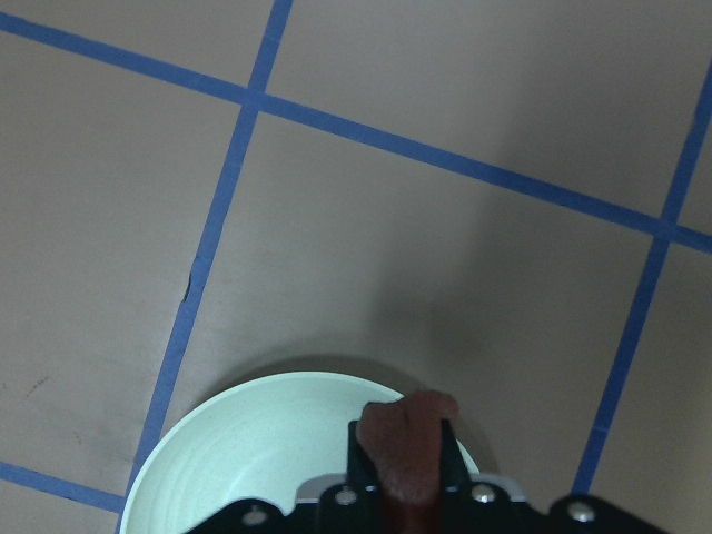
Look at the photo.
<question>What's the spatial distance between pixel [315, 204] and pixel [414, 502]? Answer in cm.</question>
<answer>18.8 centimeters</answer>
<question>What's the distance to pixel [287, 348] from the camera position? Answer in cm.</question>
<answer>28.8 centimeters</answer>
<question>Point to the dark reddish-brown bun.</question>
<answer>[406, 439]</answer>
